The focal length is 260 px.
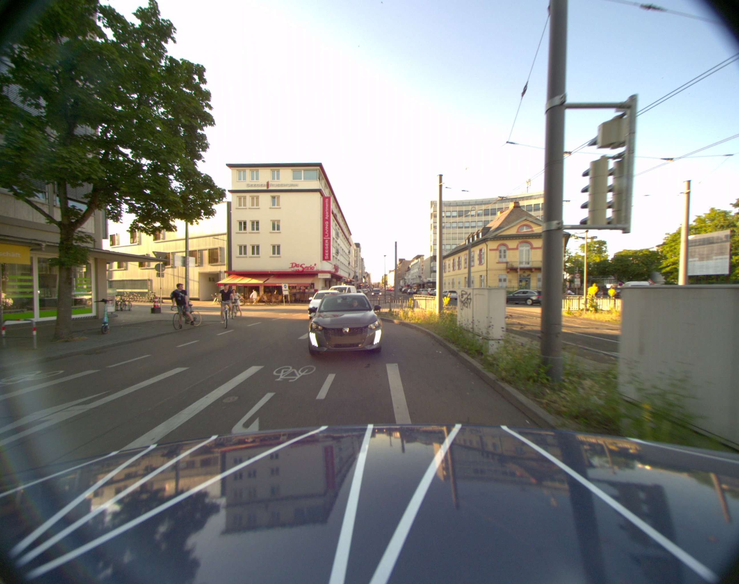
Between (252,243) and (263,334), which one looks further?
(252,243)

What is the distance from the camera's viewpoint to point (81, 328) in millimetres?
11043

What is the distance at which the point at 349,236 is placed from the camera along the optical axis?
205 ft

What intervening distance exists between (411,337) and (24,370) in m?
9.45

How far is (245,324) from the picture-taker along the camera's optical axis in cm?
1247

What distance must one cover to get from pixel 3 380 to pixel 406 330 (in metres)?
10.0

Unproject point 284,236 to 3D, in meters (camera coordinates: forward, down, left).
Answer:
(29.97, -6.77, 9.95)

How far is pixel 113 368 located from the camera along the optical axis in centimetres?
598

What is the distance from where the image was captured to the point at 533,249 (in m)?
36.1

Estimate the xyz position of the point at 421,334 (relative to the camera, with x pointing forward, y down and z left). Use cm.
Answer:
(897, 135, -176)

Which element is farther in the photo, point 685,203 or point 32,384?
point 685,203

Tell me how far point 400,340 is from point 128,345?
8.57m

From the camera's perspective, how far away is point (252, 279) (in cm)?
2862

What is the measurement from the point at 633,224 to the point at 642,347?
102 inches

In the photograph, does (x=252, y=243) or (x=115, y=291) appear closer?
(x=115, y=291)

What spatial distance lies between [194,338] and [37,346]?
4.05m

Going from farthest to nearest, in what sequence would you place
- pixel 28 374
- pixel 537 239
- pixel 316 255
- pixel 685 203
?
1. pixel 537 239
2. pixel 316 255
3. pixel 685 203
4. pixel 28 374

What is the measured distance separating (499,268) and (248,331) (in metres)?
36.1

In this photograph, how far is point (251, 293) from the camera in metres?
33.2

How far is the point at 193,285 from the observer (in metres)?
33.0

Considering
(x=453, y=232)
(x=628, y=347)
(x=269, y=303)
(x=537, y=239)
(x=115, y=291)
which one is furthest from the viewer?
(x=453, y=232)

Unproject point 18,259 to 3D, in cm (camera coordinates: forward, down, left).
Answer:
(886, -122, 1202)

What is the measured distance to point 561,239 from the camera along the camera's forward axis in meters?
3.71
